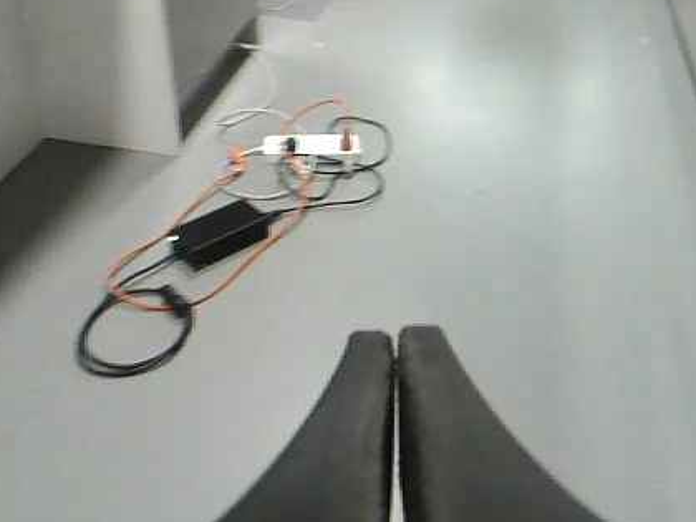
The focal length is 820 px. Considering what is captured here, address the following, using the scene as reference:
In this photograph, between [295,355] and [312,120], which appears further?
[312,120]

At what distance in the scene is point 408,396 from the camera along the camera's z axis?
9.9 centimetres

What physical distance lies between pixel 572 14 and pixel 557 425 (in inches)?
69.66

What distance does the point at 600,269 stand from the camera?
5.212 feet

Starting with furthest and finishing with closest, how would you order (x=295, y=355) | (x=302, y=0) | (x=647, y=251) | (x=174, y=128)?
(x=302, y=0) → (x=174, y=128) → (x=647, y=251) → (x=295, y=355)

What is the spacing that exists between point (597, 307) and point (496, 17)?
1398 mm

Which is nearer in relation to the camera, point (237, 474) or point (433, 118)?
point (237, 474)

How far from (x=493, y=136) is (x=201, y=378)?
1.002 metres

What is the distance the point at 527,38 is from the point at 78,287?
1591 millimetres

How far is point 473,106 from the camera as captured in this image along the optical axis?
2103 mm

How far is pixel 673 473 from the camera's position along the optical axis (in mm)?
1228

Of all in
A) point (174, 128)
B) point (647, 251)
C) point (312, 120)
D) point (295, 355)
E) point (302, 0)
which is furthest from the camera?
point (302, 0)

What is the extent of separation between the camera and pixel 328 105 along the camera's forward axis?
208.2 cm

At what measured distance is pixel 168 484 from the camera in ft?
3.915

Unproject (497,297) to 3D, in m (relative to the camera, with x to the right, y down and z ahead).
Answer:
(0.277, 0.068, 1.518)

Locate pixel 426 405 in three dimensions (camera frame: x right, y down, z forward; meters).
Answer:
(0.009, 0.016, 0.095)

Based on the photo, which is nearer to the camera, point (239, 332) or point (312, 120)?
point (239, 332)

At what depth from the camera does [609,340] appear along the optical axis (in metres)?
1.438

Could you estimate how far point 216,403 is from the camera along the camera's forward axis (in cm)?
130.4

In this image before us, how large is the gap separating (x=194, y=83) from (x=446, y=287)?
2.645 ft

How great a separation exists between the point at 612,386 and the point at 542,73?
118.7 centimetres

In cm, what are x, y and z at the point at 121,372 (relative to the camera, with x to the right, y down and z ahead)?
(-35.6, 17.3, 134.9)

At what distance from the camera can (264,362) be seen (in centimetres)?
137.3
